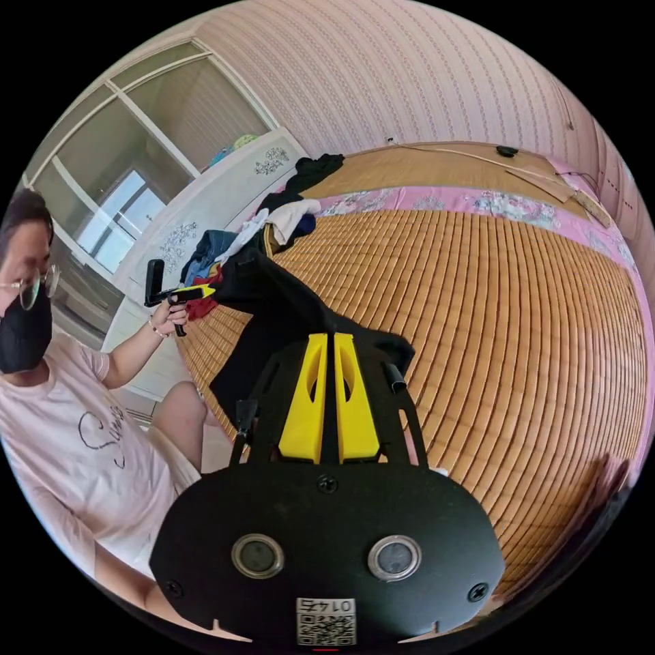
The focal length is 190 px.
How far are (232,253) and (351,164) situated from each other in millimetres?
1052

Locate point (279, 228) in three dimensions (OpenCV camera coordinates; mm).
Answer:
(-193, -408, 663)

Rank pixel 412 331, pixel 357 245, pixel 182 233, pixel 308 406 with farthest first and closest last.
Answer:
pixel 182 233 → pixel 357 245 → pixel 412 331 → pixel 308 406

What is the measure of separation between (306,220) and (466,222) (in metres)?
0.58

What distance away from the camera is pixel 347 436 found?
6.2cm

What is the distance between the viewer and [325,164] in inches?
43.52

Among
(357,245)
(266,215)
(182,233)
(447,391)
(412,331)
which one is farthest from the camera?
(182,233)

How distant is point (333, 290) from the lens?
48.1cm

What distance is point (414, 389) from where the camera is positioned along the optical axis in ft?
0.94

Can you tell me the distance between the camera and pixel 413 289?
0.38 metres

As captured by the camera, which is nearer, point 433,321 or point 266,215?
point 433,321

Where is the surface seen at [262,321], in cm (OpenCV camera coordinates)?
(-19.3, -3.6, 53.0)

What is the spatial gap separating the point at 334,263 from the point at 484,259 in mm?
396

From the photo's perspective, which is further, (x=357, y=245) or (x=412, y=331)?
(x=357, y=245)

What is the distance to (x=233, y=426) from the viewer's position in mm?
408

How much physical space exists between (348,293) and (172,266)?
1.23 m

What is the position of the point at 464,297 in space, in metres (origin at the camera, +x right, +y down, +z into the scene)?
(0.265, -0.073, 0.316)

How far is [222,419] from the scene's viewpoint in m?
0.43

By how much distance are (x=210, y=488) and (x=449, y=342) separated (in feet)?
1.17

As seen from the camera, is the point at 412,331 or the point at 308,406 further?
the point at 412,331

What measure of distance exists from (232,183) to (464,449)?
176.4 centimetres

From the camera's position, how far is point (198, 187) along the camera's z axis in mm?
894

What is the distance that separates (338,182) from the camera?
899 millimetres
